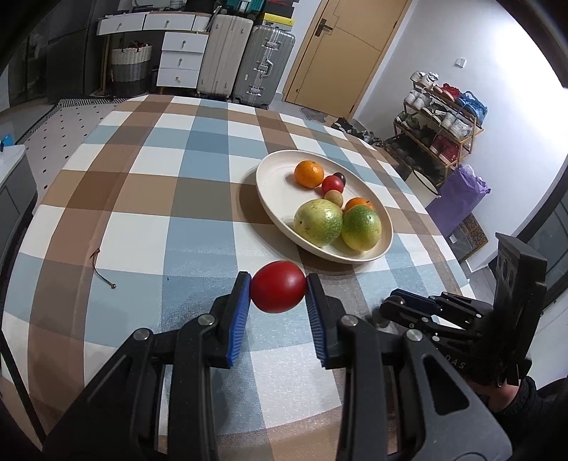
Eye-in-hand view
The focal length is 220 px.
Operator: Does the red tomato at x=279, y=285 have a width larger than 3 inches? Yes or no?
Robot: No
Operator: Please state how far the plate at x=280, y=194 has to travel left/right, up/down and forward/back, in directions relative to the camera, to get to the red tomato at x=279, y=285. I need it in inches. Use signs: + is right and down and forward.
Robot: (-0.1, 2.7, -6.4)
